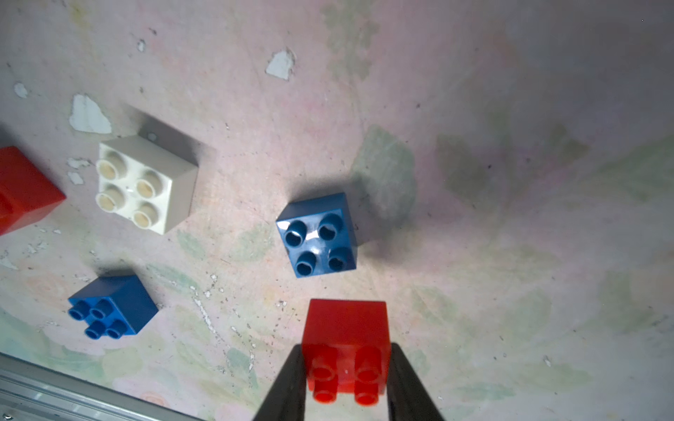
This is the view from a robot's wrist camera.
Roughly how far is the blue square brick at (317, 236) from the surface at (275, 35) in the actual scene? 80 mm.
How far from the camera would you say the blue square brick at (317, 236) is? 108 mm.
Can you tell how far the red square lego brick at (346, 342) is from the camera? 85 mm.
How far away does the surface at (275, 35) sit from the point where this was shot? 97 mm.
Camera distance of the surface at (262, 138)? 115 mm.
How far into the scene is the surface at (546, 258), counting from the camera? 128 mm.
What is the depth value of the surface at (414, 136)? 108 mm.
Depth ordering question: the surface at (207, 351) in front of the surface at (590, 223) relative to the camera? No.
